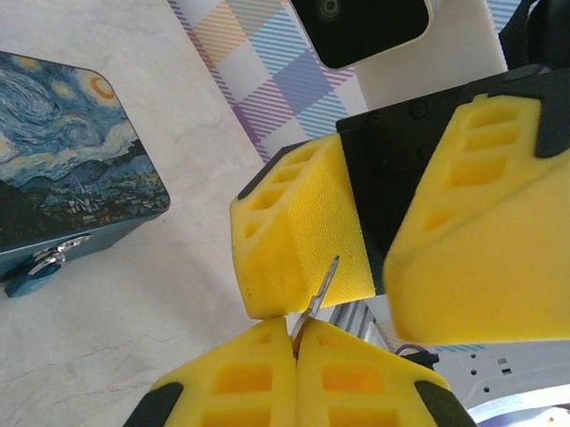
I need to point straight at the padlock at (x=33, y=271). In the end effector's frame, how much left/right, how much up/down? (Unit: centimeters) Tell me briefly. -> Shift 16.2 centimeters left and 6.4 centimeters down.
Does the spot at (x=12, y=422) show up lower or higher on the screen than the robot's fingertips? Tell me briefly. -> The spot at (x=12, y=422) is lower in the image.
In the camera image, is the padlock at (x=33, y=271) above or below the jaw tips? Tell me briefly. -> In the camera image, the padlock at (x=33, y=271) is above the jaw tips.
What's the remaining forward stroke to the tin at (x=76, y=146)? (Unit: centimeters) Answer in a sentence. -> The along-axis distance from the fingertips to the tin at (x=76, y=146) works out to 16.8 centimeters.
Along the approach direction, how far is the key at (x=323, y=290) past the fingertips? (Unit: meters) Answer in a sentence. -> In the gripper's forward direction, the gap from the tips to the key at (x=323, y=290) measures 0.013 meters.
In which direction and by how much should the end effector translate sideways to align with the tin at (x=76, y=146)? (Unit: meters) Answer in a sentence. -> The left/right displacement of the tin at (x=76, y=146) relative to the tool tip is 0.146 meters left.
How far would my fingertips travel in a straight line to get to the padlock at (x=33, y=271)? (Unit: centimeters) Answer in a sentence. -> Right now, the padlock at (x=33, y=271) is 21.0 centimeters from the gripper tips.
